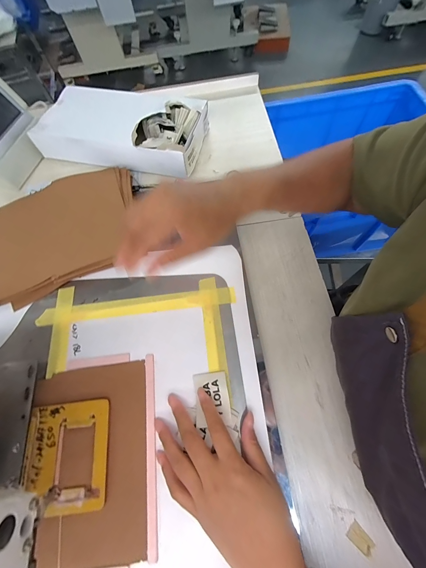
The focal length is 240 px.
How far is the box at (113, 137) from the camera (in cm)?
45.7
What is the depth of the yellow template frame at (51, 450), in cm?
26.7
